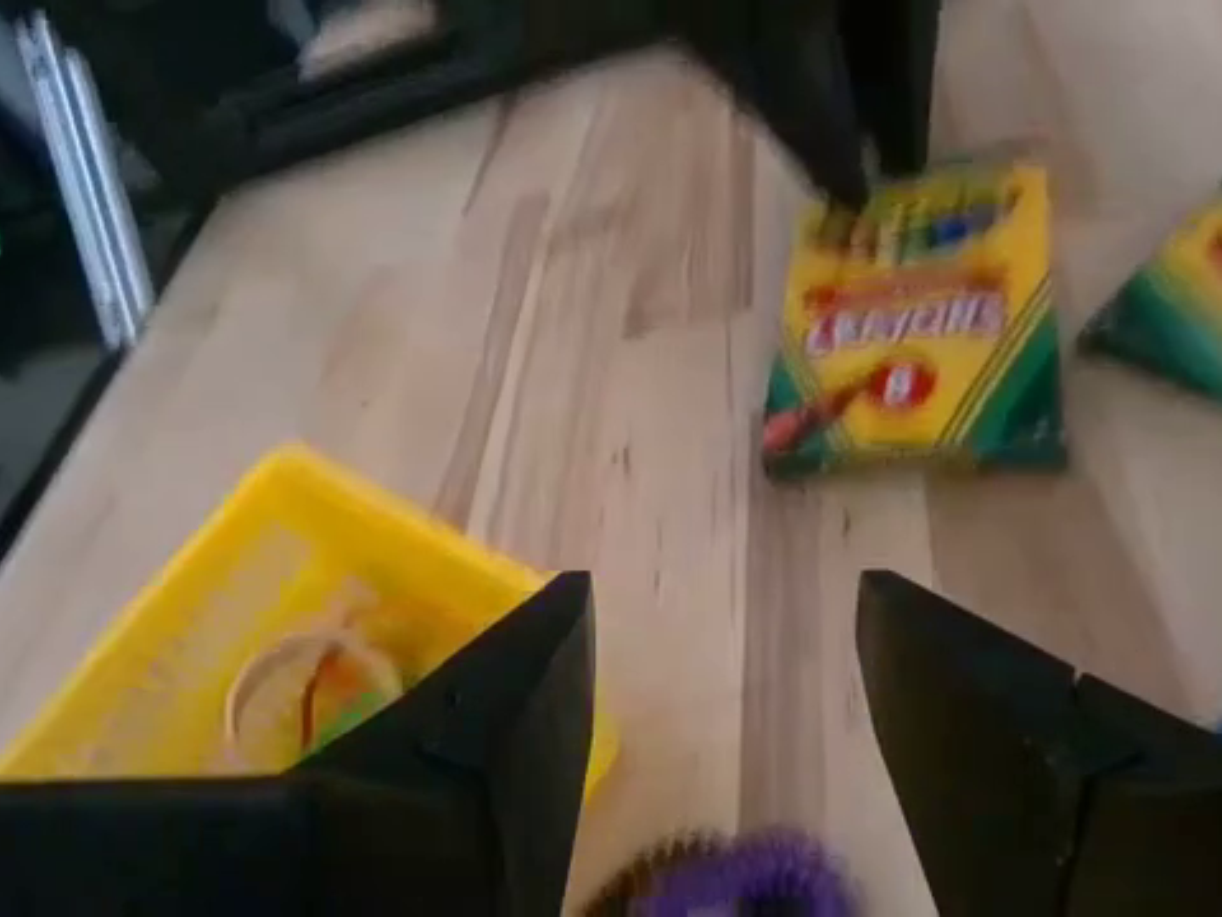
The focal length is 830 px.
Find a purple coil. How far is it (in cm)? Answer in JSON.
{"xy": [775, 874], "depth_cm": 14.8}
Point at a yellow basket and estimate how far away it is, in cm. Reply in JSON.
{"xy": [316, 546], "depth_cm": 21.6}
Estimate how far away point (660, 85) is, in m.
0.36
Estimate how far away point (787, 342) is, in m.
0.23
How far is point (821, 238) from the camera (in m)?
0.25
